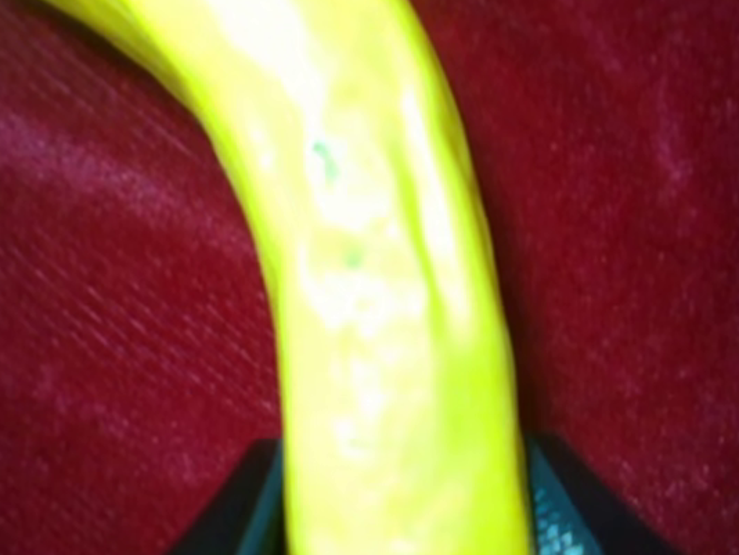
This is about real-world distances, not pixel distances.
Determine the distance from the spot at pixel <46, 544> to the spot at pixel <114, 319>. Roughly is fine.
5 centimeters.
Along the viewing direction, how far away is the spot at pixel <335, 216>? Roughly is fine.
10 centimeters.
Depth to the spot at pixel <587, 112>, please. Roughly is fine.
13 centimeters.
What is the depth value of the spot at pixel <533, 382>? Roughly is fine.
13 centimeters.
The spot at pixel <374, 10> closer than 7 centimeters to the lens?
No.
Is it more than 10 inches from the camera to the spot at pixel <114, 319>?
No.
